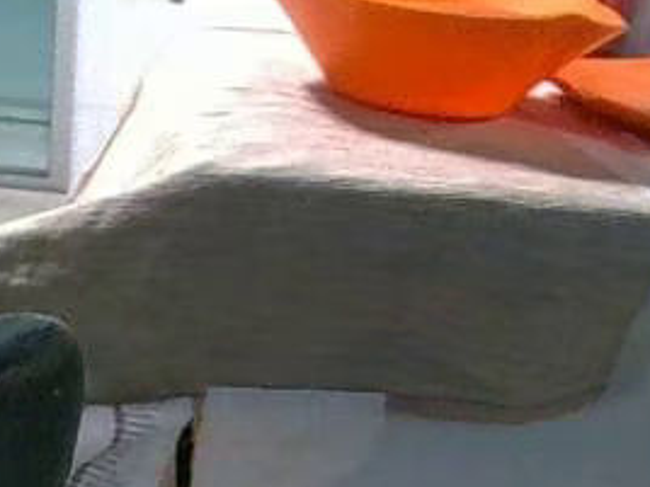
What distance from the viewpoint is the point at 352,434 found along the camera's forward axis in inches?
15.66

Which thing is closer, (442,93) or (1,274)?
(1,274)

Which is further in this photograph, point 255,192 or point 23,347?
point 255,192

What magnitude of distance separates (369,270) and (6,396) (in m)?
0.287

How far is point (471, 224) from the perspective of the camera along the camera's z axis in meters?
0.365

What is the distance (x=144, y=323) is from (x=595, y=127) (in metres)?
0.263

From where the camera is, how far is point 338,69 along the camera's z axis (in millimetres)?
468

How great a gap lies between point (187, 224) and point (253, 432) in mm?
93

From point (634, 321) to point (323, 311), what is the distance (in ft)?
0.407

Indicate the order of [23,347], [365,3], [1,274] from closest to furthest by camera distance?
[23,347]
[1,274]
[365,3]

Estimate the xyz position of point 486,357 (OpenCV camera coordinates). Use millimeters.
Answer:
(63, 45, 387)

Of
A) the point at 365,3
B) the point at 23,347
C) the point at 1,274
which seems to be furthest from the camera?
the point at 365,3

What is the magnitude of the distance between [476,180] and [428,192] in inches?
1.10

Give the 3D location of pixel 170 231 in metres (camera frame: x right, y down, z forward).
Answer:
(-0.053, -0.004, 0.347)

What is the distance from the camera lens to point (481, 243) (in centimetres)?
36.8

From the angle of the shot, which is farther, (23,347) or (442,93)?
(442,93)

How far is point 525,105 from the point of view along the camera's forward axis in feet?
1.723

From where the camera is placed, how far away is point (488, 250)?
36.9 cm

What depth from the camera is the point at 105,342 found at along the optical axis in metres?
0.355

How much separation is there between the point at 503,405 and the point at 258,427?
9.7cm

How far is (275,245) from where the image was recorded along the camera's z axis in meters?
0.355

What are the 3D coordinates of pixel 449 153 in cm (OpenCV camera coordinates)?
(5.1, -3.6, 41.1)

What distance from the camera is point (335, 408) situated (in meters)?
0.391
